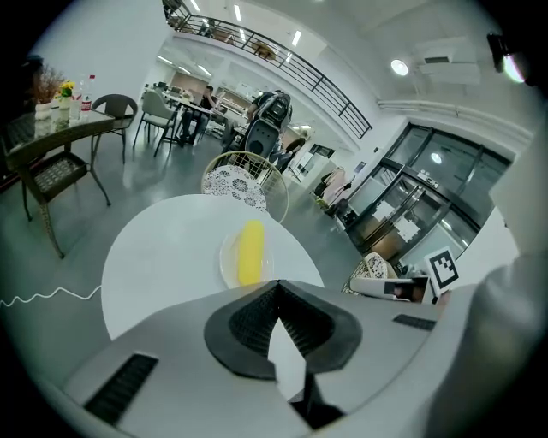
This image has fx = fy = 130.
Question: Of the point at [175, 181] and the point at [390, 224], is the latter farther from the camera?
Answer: Yes

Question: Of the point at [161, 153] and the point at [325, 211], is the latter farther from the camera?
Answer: Yes

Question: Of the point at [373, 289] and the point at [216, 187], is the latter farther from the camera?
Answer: Yes

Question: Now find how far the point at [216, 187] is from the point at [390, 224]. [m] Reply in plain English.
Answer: About 4.20 m.

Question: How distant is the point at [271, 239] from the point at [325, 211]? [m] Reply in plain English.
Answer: Best guess: 4.33 m.

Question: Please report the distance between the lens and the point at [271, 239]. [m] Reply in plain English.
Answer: 0.40 m, roughly.

